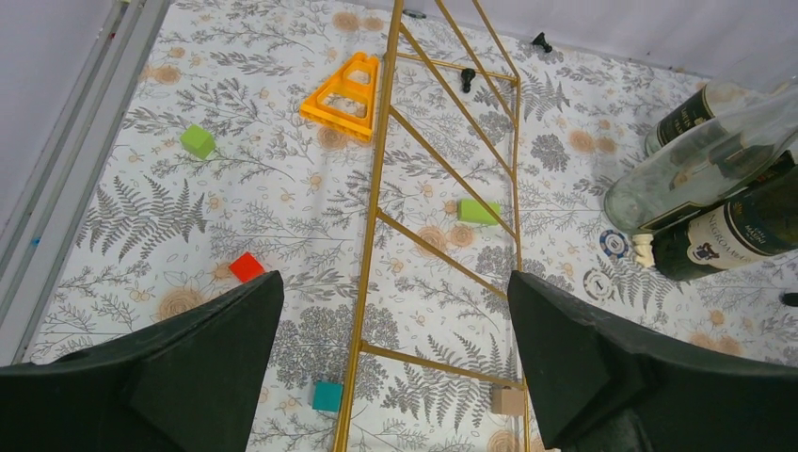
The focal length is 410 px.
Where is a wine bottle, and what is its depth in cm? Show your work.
Pixel: (743, 233)
Endpoints: (721, 205), (747, 263)
Size in the image = sqrt((747 - 721)**2 + (263 - 205)**2) = 64 px
Real size ~ 6.7 cm
Distance = focal length * real size / size in the image = 410 * 6.7 / 64 = 42.9 cm
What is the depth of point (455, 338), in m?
0.451
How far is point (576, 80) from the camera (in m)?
0.636
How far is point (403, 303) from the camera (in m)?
0.455
